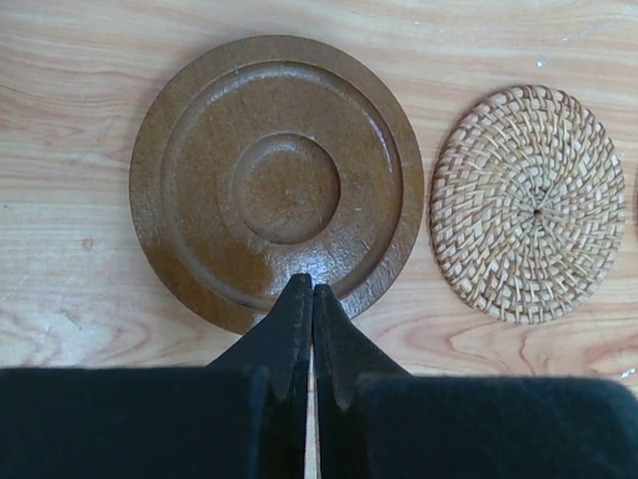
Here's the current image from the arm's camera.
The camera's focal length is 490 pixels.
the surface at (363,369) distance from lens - 3.2 in.
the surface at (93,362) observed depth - 6.7 in.
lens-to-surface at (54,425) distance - 1.2 in.
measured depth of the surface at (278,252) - 7.1 in.
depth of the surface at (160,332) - 6.9 in.
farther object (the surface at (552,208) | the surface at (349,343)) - The surface at (552,208).
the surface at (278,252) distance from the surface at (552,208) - 5.1 in.
